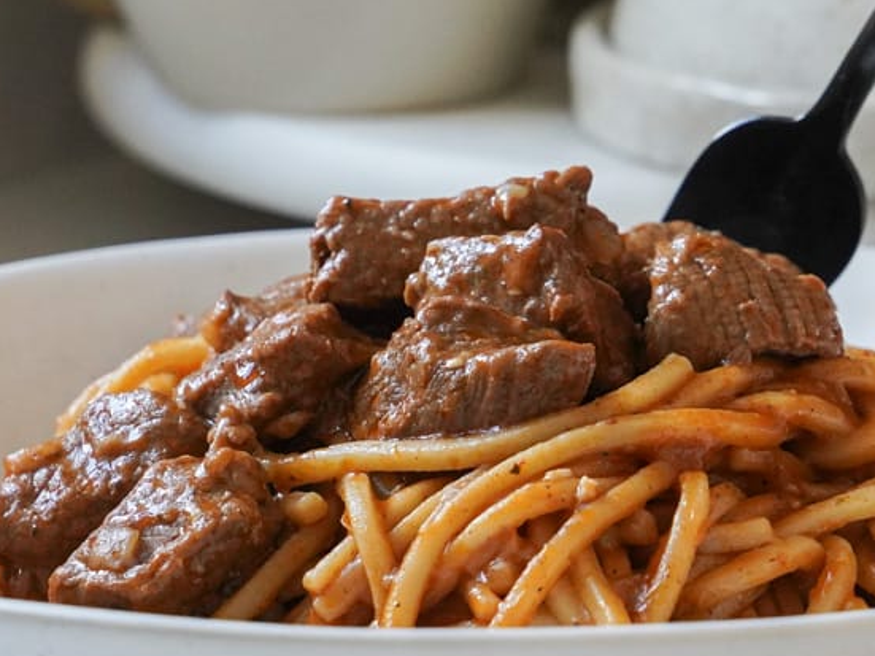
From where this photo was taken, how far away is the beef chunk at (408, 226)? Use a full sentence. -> The beef chunk at (408, 226) lies at roughly 63.0 cm from the camera.
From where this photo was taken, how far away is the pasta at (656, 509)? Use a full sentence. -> The pasta at (656, 509) lies at roughly 60.7 cm from the camera.
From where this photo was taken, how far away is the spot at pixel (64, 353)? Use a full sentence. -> The spot at pixel (64, 353) lies at roughly 68.7 cm from the camera.
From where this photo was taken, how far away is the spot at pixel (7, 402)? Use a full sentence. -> The spot at pixel (7, 402) lies at roughly 68.1 cm from the camera.
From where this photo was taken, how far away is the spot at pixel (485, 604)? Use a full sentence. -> The spot at pixel (485, 604) lies at roughly 58.5 cm from the camera.
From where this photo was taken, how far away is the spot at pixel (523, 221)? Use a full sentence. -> The spot at pixel (523, 221) lies at roughly 62.4 cm from the camera.
